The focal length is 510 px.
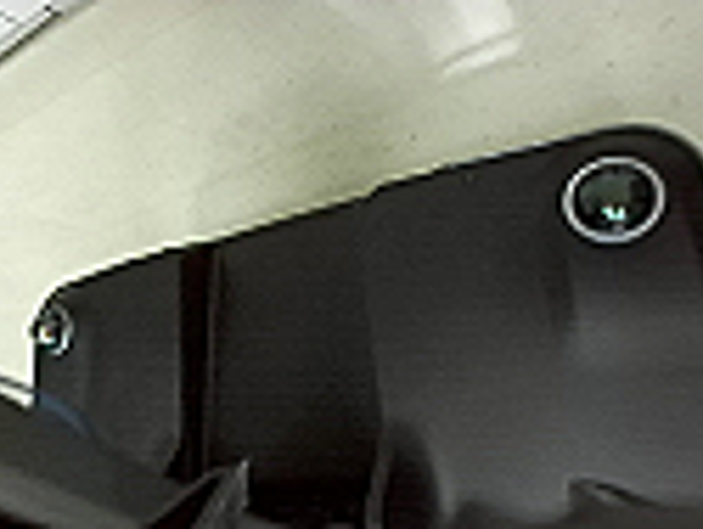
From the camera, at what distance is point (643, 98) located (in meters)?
0.60

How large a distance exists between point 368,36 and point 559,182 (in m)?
0.50

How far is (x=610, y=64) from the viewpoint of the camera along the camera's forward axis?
61.7 cm

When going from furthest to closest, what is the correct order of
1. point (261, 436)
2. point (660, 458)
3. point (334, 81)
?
1. point (334, 81)
2. point (261, 436)
3. point (660, 458)

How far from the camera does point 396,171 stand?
707 millimetres

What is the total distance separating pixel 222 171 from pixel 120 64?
33.6cm

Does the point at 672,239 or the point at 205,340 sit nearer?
the point at 672,239

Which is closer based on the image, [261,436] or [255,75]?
[261,436]

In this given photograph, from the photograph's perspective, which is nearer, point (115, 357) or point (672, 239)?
point (672, 239)

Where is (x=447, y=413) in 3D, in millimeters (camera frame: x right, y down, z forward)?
(64, 101, 346)

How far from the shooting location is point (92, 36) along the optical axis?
0.98m

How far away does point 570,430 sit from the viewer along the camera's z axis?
31.8 cm

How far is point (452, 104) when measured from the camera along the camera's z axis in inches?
26.98

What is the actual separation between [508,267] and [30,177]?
1056 mm

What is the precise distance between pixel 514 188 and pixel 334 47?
0.51 m

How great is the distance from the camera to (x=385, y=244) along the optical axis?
0.39 m

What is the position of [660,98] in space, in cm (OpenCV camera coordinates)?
(35.1, -18.9, 59.1)

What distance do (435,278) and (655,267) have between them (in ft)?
0.44

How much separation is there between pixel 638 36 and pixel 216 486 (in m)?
0.68

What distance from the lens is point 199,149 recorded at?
2.784 ft

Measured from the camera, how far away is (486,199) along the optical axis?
1.193 ft

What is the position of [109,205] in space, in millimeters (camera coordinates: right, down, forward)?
(-452, -111, 932)

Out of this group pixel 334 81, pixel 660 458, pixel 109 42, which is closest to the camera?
pixel 660 458
